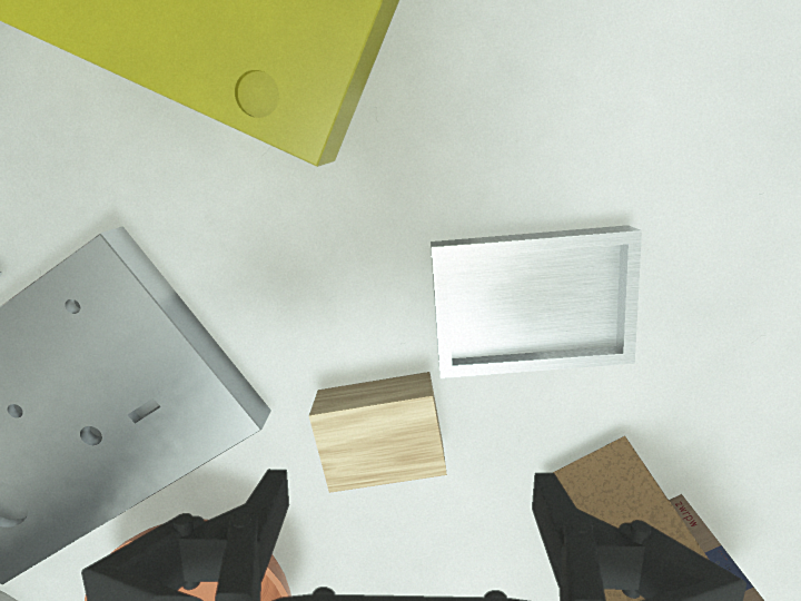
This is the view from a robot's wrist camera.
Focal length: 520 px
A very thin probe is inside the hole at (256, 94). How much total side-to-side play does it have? 1.4 cm
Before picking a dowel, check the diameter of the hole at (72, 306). 0.6 cm
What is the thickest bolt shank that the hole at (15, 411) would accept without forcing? 0.7 cm
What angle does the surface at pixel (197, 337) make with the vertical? 0°
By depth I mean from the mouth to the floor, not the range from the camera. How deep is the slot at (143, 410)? 0.5 cm
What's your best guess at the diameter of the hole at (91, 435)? 1.0 cm
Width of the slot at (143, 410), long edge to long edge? 0.5 cm
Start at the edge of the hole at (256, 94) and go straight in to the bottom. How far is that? 0.3 cm
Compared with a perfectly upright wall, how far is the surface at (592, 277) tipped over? 90°
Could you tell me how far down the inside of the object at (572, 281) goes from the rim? 0.8 cm
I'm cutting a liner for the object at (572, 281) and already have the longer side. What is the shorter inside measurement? 4.6 cm
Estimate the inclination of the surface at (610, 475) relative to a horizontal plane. 65°
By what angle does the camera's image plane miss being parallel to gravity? 73°
